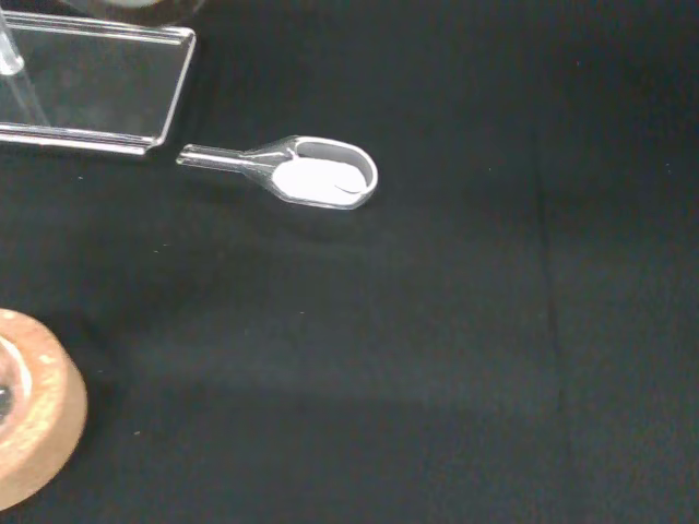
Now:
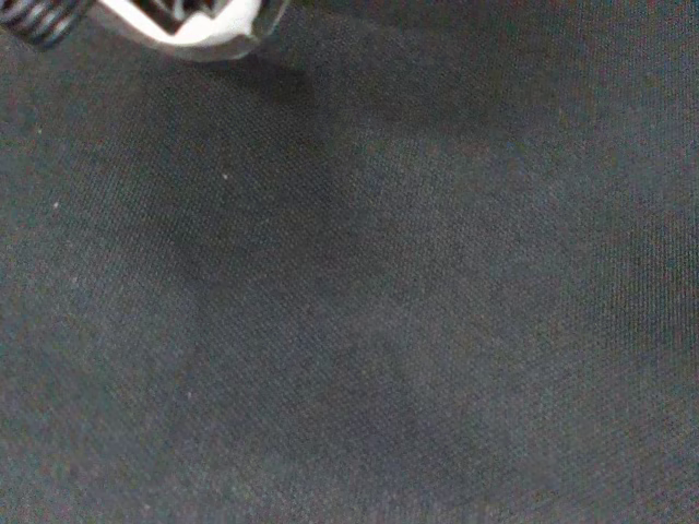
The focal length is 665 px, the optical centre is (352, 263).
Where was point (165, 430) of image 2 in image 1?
[298, 401]
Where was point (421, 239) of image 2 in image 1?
[375, 326]
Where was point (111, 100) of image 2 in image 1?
[254, 288]
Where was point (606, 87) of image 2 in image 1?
[439, 259]
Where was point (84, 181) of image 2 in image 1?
[252, 320]
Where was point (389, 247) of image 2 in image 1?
[364, 330]
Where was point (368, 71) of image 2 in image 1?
[348, 263]
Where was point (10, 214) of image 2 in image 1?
[229, 335]
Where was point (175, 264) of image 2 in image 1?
[290, 346]
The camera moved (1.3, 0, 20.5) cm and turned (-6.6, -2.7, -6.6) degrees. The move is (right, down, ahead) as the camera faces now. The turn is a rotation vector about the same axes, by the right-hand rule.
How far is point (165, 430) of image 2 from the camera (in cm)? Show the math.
Match in image 1: (298, 401)
Lens distortion: small
Corrected for the turn = (298, 401) rotated by (6.6, 2.7, 6.6) degrees = (319, 317)
Parallax in x = 319 - 165 = 154 px
Pixels from centre = 319 - 352 = -33 px
Depth = (focal length * move right - pixels from centre * move ahead) / parallax = (665 * 1.3 - (-33) * 20.5) / 154 = (864.5 - (-676.5)) / 154 = 1541 / 154 = 10.0 cm
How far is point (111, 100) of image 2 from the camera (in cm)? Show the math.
Match in image 1: (254, 288)
Lens distortion: small
Corrected for the turn = (254, 288) rotated by (6.6, 2.7, 6.6) degrees = (288, 202)
Parallax in x = 288 - 111 = 177 px
Pixels from centre = 288 - 352 = -64 px
Depth = (focal length * move right - pixels from centre * move ahead) / parallax = (665 * 1.3 - (-64) * 20.5) / 177 = (864.5 - (-1312)) / 177 = 2176.5 / 177 = 12.3 cm
